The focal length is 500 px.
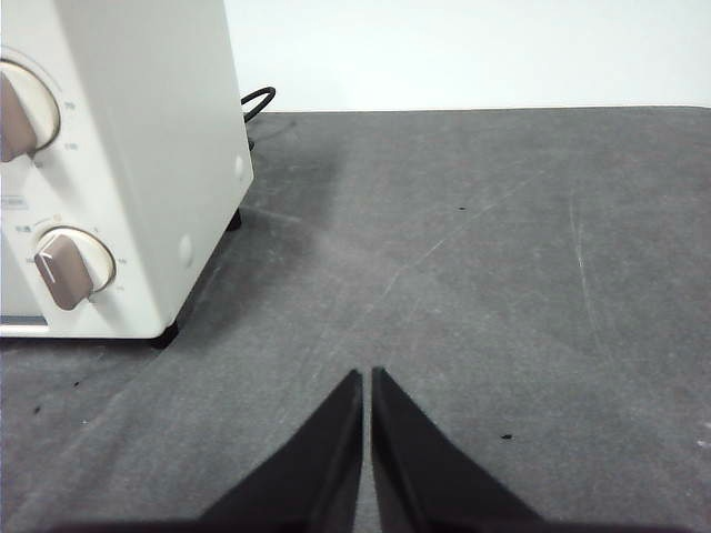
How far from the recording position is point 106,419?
263 millimetres

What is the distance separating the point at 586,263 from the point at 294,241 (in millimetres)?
224

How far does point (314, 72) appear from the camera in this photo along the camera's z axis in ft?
2.186

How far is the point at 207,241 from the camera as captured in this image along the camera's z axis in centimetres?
32.9

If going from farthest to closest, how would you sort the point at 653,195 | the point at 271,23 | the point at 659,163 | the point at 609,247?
1. the point at 271,23
2. the point at 659,163
3. the point at 653,195
4. the point at 609,247

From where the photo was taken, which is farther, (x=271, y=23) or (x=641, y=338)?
(x=271, y=23)

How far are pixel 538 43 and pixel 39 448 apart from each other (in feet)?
2.158

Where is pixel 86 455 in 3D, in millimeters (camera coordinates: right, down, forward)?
(-135, 93, 244)

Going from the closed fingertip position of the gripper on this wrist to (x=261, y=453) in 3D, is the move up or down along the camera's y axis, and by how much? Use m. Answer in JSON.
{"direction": "down", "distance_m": 0.062}

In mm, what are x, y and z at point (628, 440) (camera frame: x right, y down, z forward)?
(128, 85, 244)

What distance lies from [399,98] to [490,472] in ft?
1.818

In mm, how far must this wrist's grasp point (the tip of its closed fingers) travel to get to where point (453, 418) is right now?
150

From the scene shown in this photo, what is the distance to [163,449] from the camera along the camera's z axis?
0.809 feet

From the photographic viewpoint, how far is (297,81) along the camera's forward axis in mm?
674

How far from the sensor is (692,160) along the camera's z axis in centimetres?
52.3

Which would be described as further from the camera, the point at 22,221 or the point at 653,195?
the point at 653,195

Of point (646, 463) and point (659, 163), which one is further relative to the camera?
point (659, 163)

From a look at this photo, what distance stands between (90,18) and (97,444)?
0.195 meters

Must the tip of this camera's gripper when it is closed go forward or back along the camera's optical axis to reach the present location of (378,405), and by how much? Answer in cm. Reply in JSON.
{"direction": "back", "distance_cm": 2.1}

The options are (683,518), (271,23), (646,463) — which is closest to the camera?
(683,518)

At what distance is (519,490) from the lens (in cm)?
22.4

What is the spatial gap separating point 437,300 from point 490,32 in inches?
17.45

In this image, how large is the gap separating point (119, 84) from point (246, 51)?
1.565 feet

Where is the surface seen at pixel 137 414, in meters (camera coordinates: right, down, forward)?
(-0.119, 0.079, 0.264)

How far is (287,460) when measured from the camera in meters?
0.080

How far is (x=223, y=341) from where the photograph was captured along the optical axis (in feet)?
1.017

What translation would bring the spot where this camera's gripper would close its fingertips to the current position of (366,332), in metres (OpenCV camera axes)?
(0.000, 0.013, 0.191)
